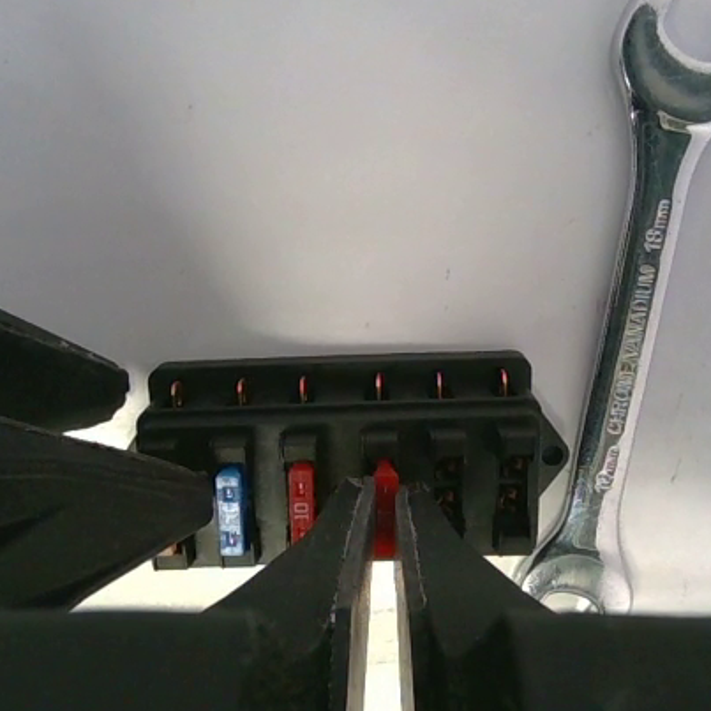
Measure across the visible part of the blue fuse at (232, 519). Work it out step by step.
Real size: about 2.0 cm
Edges: (232, 466), (232, 556)
Size in the image = 556 - 466 = 90 px
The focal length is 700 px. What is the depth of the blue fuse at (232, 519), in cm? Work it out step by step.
Distance from the camera = focal length * real size / size in the image = 700 * 2.0 / 90 = 15.6 cm
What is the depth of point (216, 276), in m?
0.171
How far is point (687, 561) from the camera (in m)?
0.198
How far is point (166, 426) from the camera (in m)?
0.150
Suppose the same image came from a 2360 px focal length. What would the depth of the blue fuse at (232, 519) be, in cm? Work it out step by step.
Distance from the camera = focal length * real size / size in the image = 2360 * 2.0 / 90 = 52.4 cm
